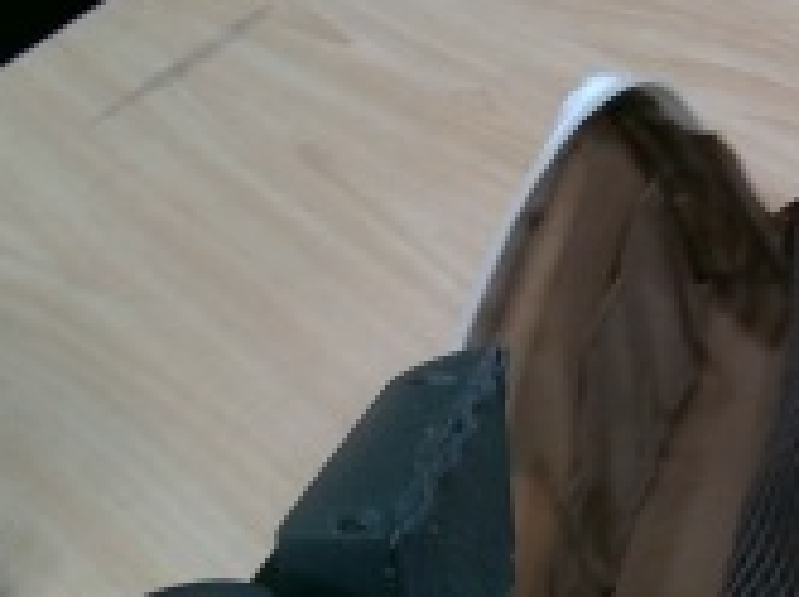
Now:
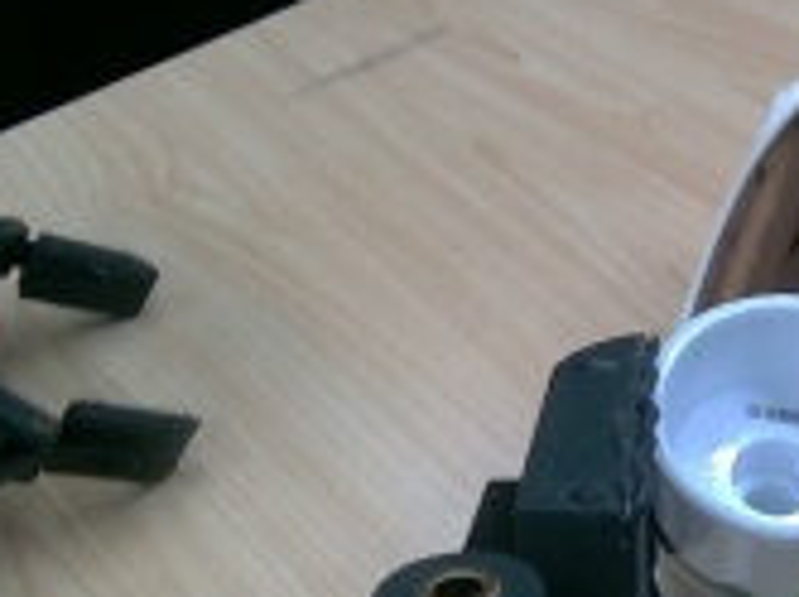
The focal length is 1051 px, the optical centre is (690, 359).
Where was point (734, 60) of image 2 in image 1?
[582, 7]
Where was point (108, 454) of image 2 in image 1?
out of view
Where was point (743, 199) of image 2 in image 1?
[511, 256]
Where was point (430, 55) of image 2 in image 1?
[248, 47]
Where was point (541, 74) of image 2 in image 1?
[370, 54]
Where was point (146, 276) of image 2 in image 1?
out of view
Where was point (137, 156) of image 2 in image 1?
out of view
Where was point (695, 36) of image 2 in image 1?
out of view
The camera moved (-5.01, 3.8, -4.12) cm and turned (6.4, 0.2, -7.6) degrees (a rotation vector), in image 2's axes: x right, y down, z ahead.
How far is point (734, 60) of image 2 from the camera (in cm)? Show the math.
Same point in image 1: (582, 7)
Lens distortion: small
With the camera's turn undone = (582, 7) rotated by (-6.4, -0.2, 7.6) degrees = (620, 122)
Disparity in x = 620 − 734 = -114 px
Pixels from centre = 620 − 690 = -70 px
Depth = (focal length × move right − pixels from centre × move ahead) / disparity = (1051 × (-5.01) − (-70) × (-4.12)) / (-114) = (-5265.51 − 288.4) / (-114) = -5553.91 / (-114) = 48.7 cm
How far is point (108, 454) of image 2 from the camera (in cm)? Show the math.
Same point in image 1: out of view, so can't triangulate
Estimated depth ≈ 30.9 cm
